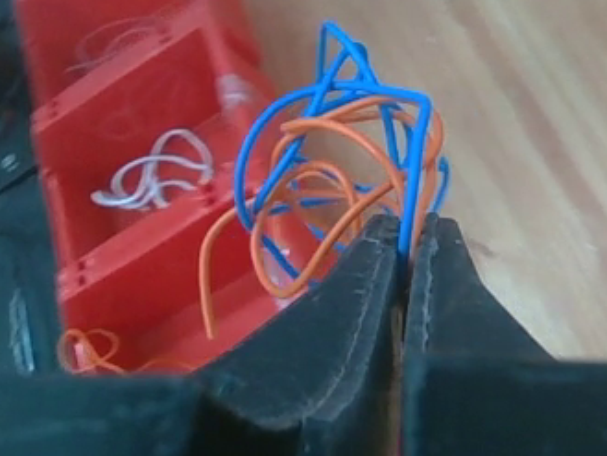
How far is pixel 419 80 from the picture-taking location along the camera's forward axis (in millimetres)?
486

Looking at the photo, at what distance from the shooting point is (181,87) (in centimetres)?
52.5

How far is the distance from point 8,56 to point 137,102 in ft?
0.57

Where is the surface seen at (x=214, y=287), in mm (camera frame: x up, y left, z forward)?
(-35, 51, 505)

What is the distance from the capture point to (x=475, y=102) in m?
0.46

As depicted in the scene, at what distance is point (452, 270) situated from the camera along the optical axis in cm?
11.4

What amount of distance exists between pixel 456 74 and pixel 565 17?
0.07 meters

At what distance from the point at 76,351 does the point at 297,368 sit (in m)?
0.44

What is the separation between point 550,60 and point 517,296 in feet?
0.46

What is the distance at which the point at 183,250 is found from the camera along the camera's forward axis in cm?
45.9

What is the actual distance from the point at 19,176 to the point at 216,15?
0.765 ft

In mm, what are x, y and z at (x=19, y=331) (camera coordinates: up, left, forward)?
(-68, 189, 585)

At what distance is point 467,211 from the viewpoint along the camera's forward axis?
0.44 meters

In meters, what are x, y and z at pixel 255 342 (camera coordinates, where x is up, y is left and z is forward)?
(-0.013, 0.005, 0.093)

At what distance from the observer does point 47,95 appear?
599 mm

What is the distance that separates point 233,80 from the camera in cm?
45.5

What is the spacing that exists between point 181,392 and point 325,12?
1.730 ft

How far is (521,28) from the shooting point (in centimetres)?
45.9
